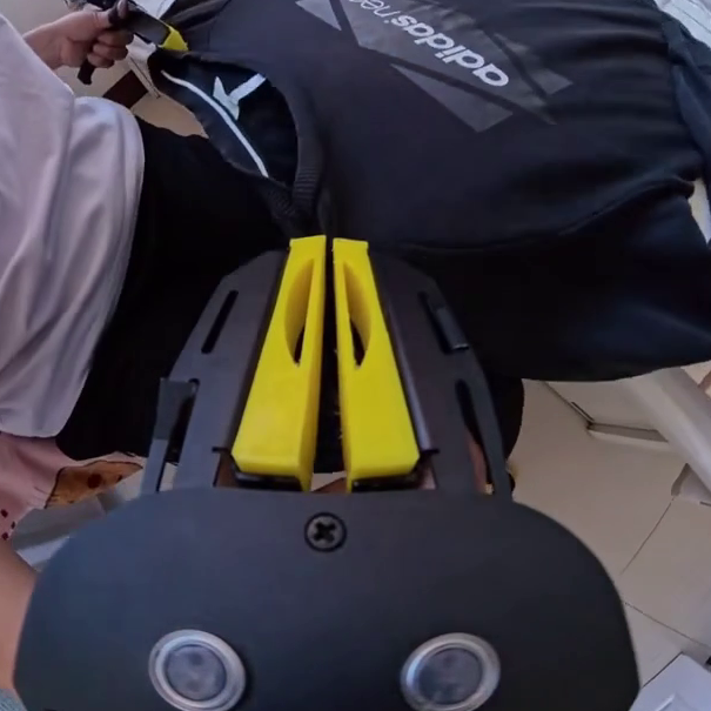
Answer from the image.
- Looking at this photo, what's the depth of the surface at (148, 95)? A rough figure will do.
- 125 cm.
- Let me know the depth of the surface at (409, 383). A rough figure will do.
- 8 cm.
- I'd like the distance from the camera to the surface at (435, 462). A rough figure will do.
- 7 cm.
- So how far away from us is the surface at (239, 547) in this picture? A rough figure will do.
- 5 cm.
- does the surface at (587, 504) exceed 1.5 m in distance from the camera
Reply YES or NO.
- NO.
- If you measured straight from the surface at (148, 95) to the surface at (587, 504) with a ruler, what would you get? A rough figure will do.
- 280 cm.
